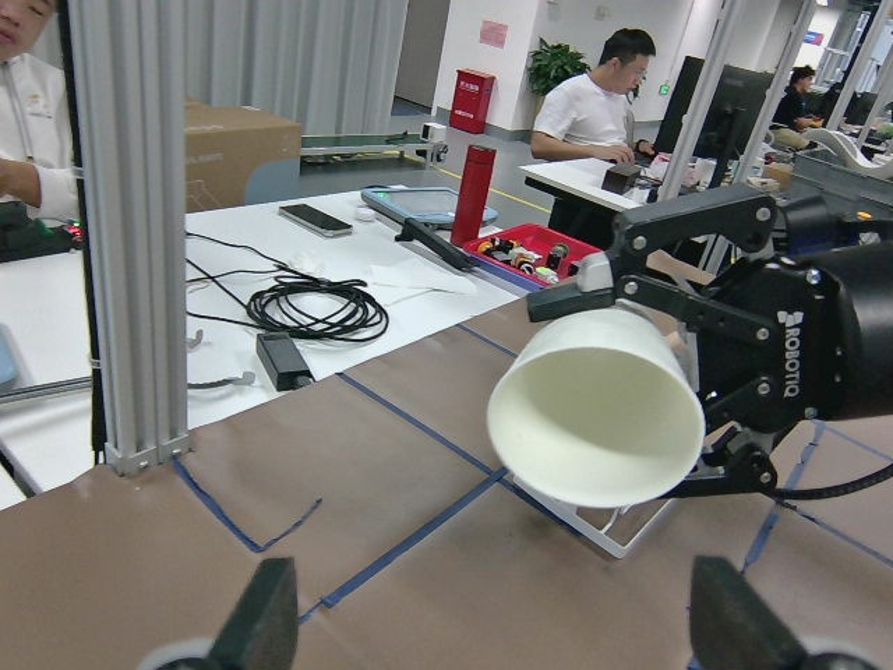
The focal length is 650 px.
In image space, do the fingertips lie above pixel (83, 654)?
Yes.
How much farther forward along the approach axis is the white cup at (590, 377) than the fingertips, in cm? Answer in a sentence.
In the gripper's forward direction, the gap from the tips to the white cup at (590, 377) measures 15.9 centimeters.
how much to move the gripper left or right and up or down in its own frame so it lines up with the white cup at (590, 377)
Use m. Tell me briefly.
Shift 0.055 meters to the right and 0.020 meters up.
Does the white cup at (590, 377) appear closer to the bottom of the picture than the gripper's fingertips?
No.
